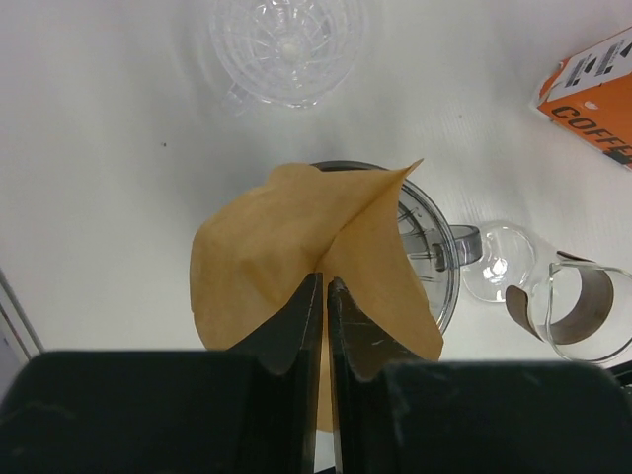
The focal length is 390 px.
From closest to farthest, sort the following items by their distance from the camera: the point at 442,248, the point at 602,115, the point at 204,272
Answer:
the point at 204,272, the point at 442,248, the point at 602,115

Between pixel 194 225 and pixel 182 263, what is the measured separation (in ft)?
0.127

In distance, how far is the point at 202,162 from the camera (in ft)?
1.159

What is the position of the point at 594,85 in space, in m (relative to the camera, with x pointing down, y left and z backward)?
(-0.116, -0.210, -0.292)

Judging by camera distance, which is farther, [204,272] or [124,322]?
[124,322]

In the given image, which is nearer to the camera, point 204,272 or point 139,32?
point 204,272

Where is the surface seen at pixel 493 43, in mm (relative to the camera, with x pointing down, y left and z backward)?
(-177, -157, -349)

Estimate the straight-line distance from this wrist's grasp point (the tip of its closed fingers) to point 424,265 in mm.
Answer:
57

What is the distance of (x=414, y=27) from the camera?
1.123 ft

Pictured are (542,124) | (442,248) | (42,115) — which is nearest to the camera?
(442,248)

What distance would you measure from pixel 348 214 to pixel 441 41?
11.18 inches

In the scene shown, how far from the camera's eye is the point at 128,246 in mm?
363

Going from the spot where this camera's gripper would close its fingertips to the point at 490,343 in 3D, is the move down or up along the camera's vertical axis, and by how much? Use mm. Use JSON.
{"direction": "down", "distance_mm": 93}

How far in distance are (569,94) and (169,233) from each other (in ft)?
1.218

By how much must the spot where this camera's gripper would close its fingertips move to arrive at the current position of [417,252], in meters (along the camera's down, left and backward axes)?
(-0.012, -0.044, -0.031)

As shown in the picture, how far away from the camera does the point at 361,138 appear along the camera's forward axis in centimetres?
35.8

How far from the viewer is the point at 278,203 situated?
0.139m

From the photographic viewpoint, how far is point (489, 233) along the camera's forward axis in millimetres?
384

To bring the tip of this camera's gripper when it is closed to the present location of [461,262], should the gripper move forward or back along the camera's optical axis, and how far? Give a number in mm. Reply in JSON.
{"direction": "forward", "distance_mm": 27}

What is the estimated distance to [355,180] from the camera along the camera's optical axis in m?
0.135

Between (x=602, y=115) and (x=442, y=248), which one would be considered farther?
(x=602, y=115)

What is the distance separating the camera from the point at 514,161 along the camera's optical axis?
371 mm

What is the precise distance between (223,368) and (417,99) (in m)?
0.363

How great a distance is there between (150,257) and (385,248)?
29.4 cm

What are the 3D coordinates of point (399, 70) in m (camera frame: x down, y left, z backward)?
(-0.152, -0.071, -0.349)

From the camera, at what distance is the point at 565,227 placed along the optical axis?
38.8 centimetres

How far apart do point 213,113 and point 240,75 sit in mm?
41
